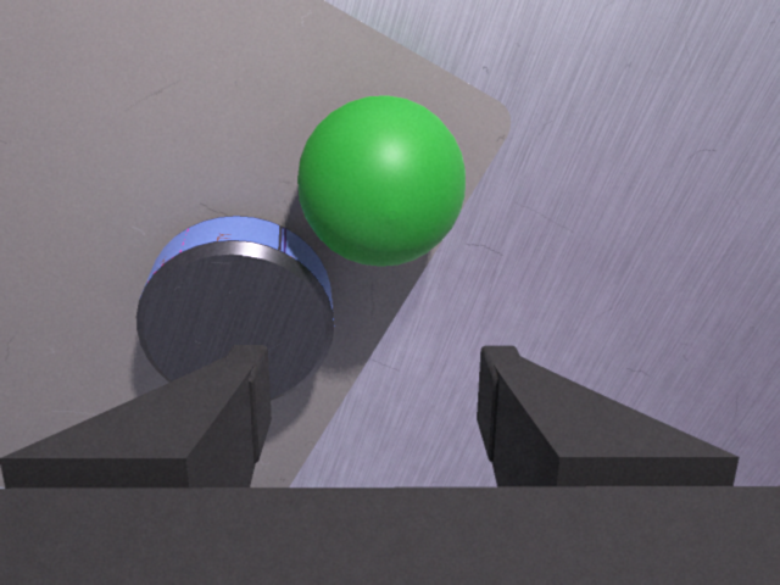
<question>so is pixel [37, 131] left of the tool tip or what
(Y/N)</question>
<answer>Y</answer>
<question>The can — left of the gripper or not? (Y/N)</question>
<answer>Y</answer>
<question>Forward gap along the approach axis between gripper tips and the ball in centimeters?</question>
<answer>roughly 9.3cm</answer>
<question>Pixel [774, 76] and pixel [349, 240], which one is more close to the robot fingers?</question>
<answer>pixel [349, 240]</answer>
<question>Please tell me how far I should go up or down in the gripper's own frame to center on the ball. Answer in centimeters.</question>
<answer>up by 3.2cm</answer>
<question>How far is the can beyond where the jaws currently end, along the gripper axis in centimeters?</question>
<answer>roughly 12.7cm</answer>
